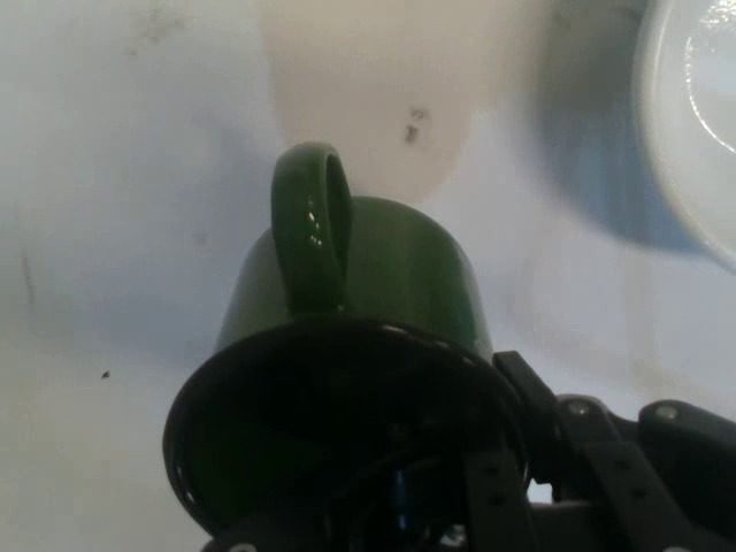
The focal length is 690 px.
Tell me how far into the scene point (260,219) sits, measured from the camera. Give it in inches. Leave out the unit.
12.4

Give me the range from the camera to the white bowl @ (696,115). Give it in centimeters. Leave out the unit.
27.6

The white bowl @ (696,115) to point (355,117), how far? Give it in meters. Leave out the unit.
0.136

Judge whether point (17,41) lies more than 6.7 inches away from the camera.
yes

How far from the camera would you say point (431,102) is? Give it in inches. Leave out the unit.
11.4

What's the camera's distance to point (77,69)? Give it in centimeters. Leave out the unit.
30.1

